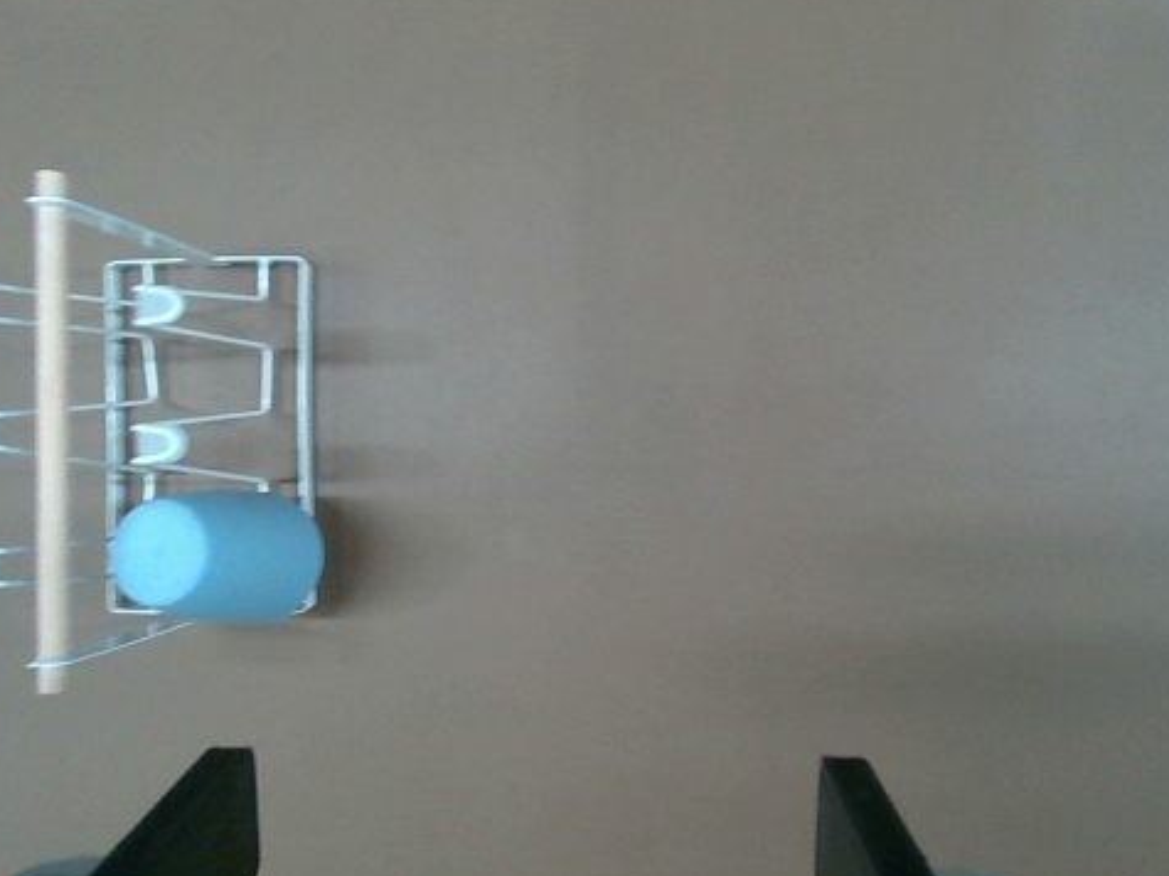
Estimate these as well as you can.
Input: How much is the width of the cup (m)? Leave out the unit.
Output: 0.068
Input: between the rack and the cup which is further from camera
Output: rack
